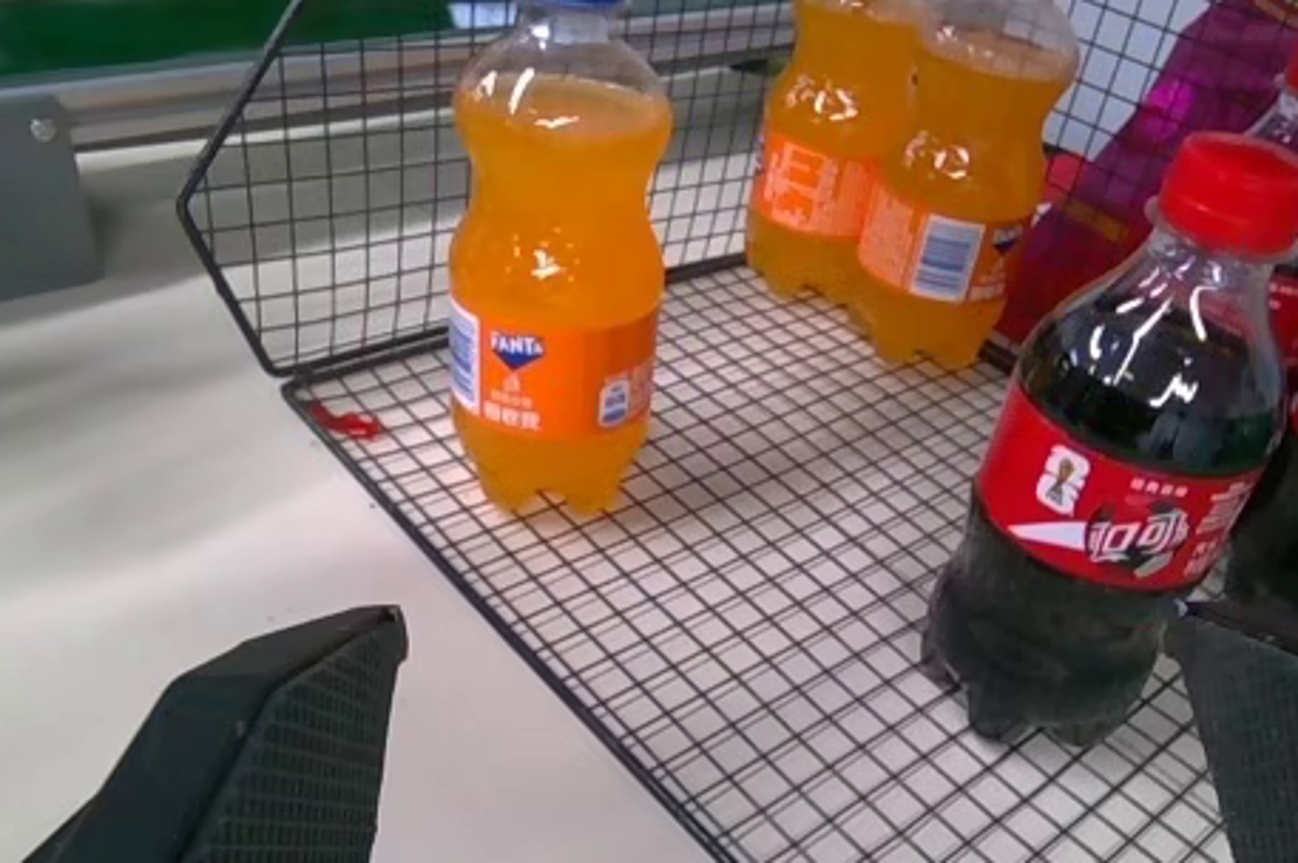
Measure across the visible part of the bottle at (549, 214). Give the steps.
Physical span ≈ 5.1 cm
Edges: (465, 211), (650, 218)
Apparent span = √((650 - 465)² + (218 - 211)²) = 185 px
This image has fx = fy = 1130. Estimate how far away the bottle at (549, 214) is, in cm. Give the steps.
Depth = focal length × physical span / apparent span = 1130 × 5.1 / 185 = 31.2 cm
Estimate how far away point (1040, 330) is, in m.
0.264
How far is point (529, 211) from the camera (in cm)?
29.7
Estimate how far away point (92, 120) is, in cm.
39.1
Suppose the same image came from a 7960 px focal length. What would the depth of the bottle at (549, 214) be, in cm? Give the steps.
Depth = focal length × physical span / apparent span = 7960 × 5.1 / 185 = 219.4 cm
